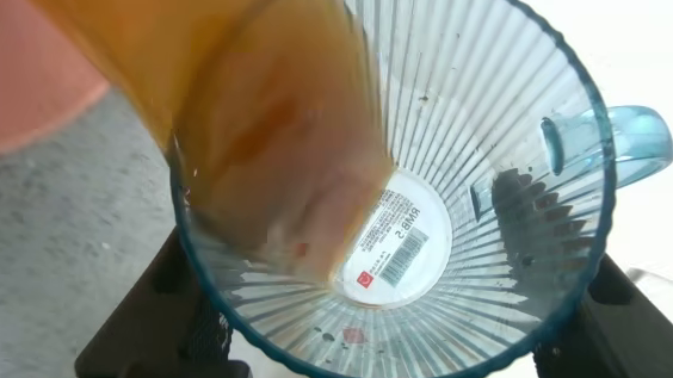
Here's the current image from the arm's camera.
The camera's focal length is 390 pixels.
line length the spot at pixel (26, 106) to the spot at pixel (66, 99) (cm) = 1.1
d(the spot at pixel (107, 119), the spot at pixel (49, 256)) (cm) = 8.2
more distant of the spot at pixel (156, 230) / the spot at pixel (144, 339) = spot at pixel (156, 230)
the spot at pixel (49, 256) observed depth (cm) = 21.1
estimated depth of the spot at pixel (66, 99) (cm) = 12.4
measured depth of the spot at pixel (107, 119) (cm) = 21.3
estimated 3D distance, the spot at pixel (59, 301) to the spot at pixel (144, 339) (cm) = 20.7
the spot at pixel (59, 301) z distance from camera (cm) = 22.6
